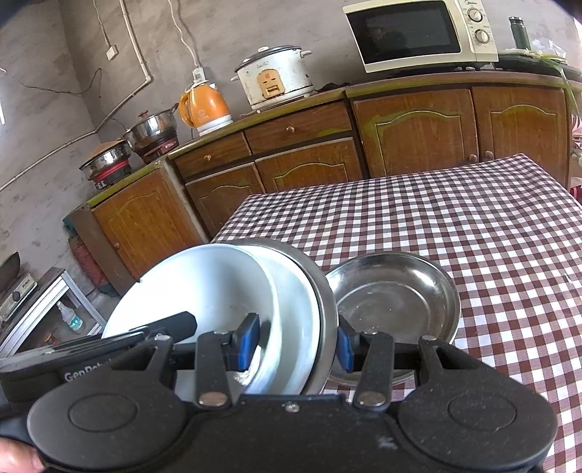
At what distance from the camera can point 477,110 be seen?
563mm

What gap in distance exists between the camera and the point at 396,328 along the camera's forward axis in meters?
0.311

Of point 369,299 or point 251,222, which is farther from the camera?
point 251,222

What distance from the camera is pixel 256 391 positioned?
0.325 feet

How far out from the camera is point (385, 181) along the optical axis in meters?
0.657

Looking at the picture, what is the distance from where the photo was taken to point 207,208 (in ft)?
3.743

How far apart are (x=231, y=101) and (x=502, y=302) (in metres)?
1.458

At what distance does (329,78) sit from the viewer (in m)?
1.055

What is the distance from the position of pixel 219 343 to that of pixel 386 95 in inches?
31.56

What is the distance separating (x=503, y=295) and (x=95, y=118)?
2555mm

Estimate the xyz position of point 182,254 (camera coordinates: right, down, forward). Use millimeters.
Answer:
(-71, 0, 165)

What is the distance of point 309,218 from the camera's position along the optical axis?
619 millimetres

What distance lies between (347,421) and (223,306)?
0.436 feet

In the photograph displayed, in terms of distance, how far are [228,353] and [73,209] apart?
2.198m

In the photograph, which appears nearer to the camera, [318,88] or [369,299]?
[369,299]

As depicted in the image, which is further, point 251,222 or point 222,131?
point 222,131

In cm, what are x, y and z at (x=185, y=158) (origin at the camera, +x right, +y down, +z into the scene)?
(-44.2, -39.8, 101.1)

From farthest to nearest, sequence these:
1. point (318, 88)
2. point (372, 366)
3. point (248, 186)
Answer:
1. point (318, 88)
2. point (248, 186)
3. point (372, 366)

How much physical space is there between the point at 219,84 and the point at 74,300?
1608 mm

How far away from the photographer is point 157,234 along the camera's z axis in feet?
3.684

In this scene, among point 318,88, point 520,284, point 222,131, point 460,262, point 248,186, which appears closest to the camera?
point 520,284

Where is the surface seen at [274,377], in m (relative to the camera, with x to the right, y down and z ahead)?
(-0.008, 0.052, 0.105)

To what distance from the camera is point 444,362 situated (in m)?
0.072
